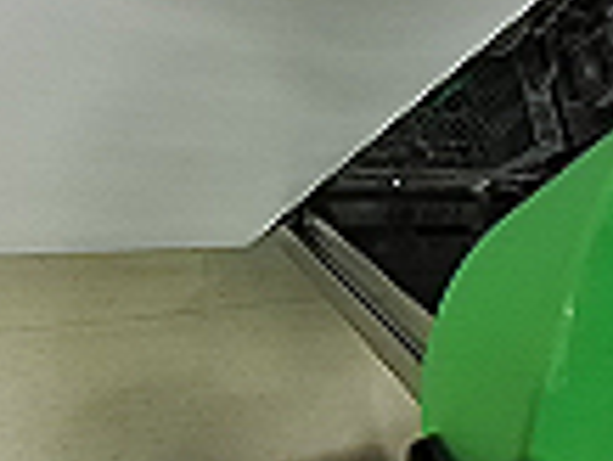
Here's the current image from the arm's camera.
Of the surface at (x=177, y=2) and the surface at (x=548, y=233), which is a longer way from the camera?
The surface at (x=177, y=2)
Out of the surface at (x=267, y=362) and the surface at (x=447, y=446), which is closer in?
The surface at (x=447, y=446)
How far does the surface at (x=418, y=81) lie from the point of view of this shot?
About 0.493 meters
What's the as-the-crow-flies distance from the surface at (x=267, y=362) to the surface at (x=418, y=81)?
About 0.663 meters
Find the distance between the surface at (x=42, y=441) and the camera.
About 0.812 meters
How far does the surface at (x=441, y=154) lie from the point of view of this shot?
About 1.009 meters
